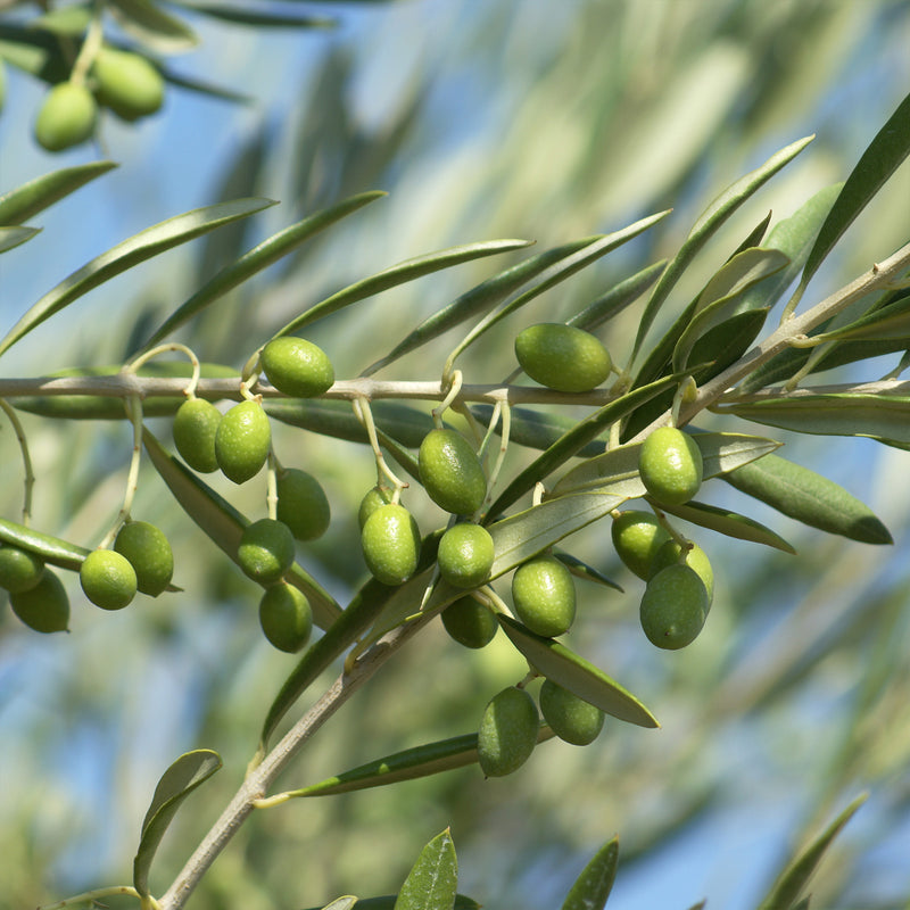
How far does the unripe olive at [562, 356] sit from the olive leaf at [809, 498]? Round it. Spell it out. Five centimetres
How far do you reckon pixel [560, 663] is from the narrow green leaf at [398, 279]? Round it. Spell it out. Eight centimetres
Find the depth of the unripe olive at [562, 356]. Round it. Spell it out. Thirty-one centimetres
Is the gap between the camera and the olive leaf at [809, 498] smaller than 42 centimetres? Yes
What's the depth of the narrow green leaf at [398, 279] in this frame? Round it. Spell it out. Thirty-two centimetres
Which one is closer up, pixel [312, 502] or pixel [560, 663]? Pixel [560, 663]
Find the depth of pixel [350, 631]. Round it. Spell it out. Thirty-one centimetres
